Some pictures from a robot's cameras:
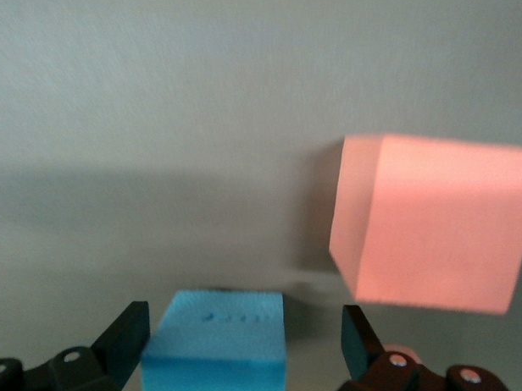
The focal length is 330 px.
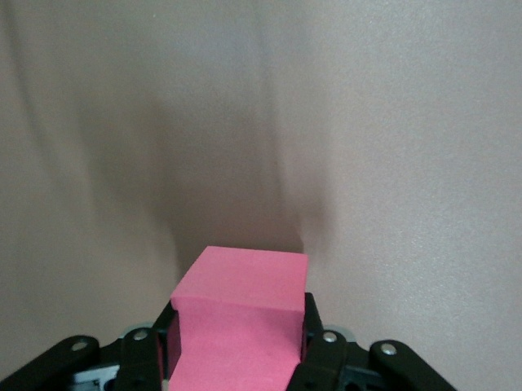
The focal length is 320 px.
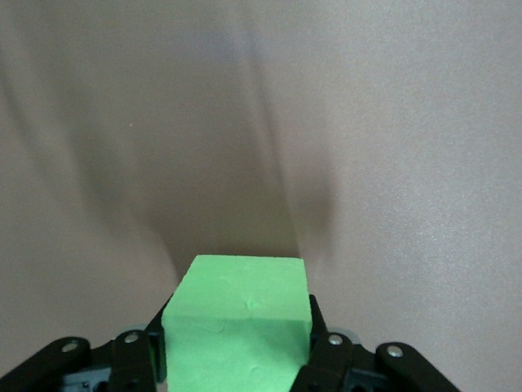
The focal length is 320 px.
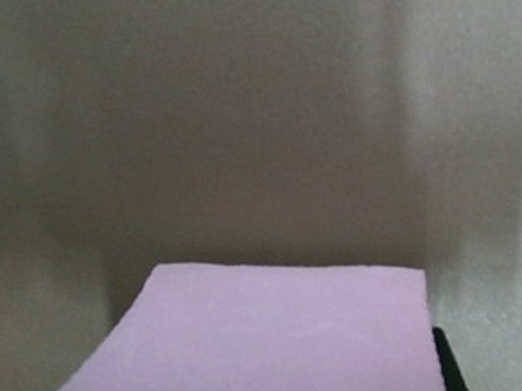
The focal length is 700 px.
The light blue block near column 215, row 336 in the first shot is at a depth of 14 cm.
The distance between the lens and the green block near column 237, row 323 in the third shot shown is 12 cm.
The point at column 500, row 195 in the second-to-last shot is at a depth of 15 cm.
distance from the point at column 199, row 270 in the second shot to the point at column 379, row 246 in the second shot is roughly 10 cm
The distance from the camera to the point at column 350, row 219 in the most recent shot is 16 cm.
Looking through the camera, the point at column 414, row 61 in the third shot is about 14 cm away.
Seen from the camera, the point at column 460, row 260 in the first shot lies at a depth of 12 cm.
